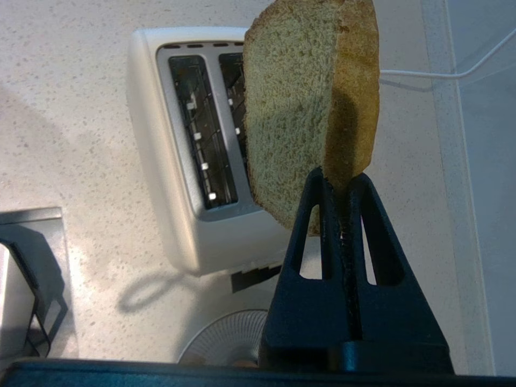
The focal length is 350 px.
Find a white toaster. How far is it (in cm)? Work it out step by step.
Pixel: (189, 162)
Edge pixels: (178, 27), (231, 272)
Span in pixels = √((231 − 178)² + (272 − 27)²) = 251 px
Real span ≈ 20.9 cm
Distance = focal length × real span ÷ span in pixels = 350 × 20.9 ÷ 251 = 29.1 cm
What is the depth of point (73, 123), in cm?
38.6
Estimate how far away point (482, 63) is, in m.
0.564
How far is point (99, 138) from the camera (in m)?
0.396
